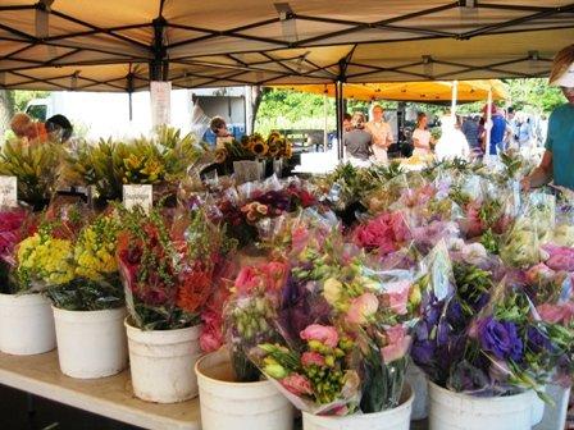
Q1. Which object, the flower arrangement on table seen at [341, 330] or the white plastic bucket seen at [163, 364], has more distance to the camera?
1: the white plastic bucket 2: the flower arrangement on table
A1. 1

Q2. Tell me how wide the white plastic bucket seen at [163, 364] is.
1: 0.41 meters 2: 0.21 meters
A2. 2

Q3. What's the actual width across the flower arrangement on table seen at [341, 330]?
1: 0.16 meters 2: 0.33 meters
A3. 2

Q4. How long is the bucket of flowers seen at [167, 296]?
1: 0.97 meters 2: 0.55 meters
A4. 2

